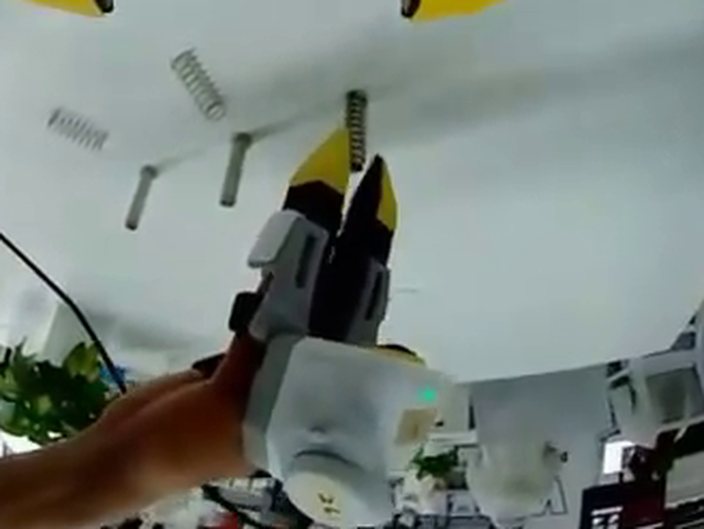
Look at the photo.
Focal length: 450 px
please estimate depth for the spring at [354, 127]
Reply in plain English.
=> The distance from the camera to the spring at [354, 127] comes out to 270 millimeters.
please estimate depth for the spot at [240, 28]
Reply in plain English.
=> By my estimate, the spot at [240, 28] is 234 millimeters from the camera.
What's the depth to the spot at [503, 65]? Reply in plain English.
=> The camera sees the spot at [503, 65] at a depth of 254 millimeters.
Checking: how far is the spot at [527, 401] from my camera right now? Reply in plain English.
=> From the lens, the spot at [527, 401] is about 1255 millimeters away.
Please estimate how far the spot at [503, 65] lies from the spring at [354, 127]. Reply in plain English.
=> Measured point to point, the spot at [503, 65] and the spring at [354, 127] are 105 millimeters apart.
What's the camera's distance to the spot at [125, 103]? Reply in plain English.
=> Measured from the camera, the spot at [125, 103] is 288 millimeters away.
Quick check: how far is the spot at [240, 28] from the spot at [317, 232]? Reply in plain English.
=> The Euclidean distance from the spot at [240, 28] to the spot at [317, 232] measures 130 millimeters.
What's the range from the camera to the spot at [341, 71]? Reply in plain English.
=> The z-distance from the camera to the spot at [341, 71] is 266 millimeters.
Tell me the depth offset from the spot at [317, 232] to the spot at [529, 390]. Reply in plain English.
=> Compared with the spot at [317, 232], the spot at [529, 390] is farther from the lens by 1016 millimeters.
